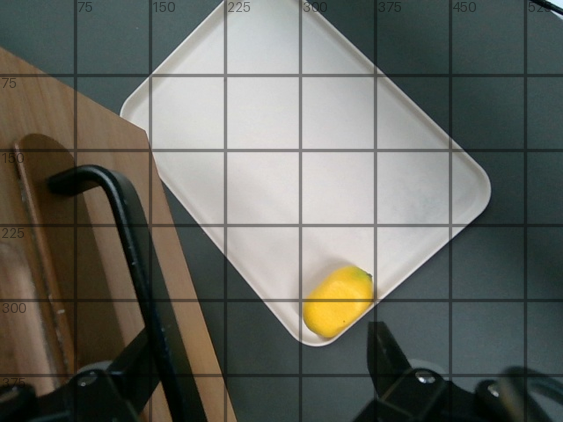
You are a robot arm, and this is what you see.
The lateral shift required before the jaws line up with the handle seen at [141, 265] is 43 millimeters to the left.
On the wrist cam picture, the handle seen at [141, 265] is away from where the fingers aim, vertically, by 38 millimeters up.
